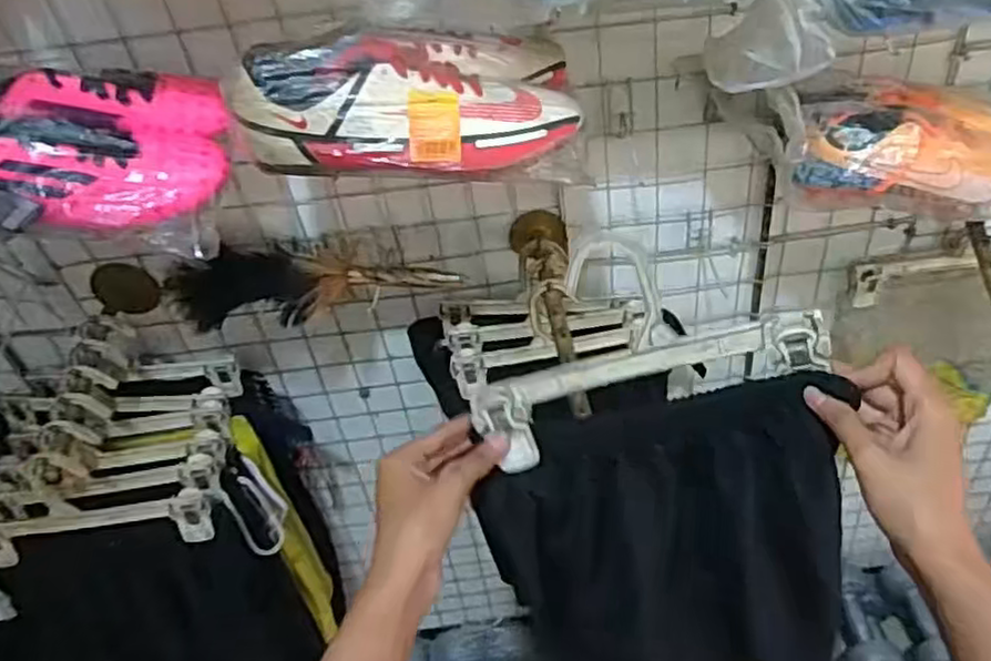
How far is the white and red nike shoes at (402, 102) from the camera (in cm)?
61.9
